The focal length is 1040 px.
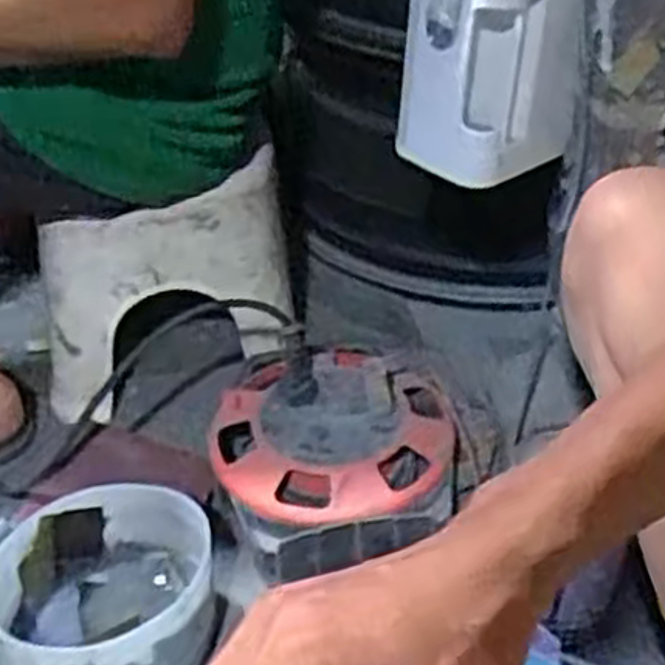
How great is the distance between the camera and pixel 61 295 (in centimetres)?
93.6

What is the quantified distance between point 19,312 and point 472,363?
477 millimetres

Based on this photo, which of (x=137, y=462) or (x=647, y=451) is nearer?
(x=647, y=451)

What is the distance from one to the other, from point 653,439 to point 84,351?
669 millimetres

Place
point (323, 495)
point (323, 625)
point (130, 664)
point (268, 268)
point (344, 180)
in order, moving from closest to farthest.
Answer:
point (323, 625), point (130, 664), point (323, 495), point (268, 268), point (344, 180)

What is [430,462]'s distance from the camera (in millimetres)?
863

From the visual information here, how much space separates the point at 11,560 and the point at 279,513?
195 mm

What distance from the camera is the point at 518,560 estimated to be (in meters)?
0.364

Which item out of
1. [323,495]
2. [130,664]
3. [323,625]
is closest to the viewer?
[323,625]

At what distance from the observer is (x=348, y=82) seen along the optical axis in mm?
1028

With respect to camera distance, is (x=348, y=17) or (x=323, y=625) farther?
(x=348, y=17)

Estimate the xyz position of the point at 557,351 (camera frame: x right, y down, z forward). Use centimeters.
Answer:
(20.1, 1.7, 92.5)

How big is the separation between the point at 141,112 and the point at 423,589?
0.526m

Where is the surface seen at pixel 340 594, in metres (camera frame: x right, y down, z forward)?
(0.003, 0.088, 0.360)

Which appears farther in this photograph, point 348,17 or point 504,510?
point 348,17

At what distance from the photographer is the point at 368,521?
2.691 ft

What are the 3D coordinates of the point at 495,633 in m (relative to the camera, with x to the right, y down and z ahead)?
(0.055, 0.100, 0.356)

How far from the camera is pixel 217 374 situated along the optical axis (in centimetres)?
105.1

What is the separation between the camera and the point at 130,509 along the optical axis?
824 millimetres

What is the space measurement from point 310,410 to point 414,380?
4.19 inches

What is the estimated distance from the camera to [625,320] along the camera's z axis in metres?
0.548

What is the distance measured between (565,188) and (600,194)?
0.242m

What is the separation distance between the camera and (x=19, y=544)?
2.589 feet
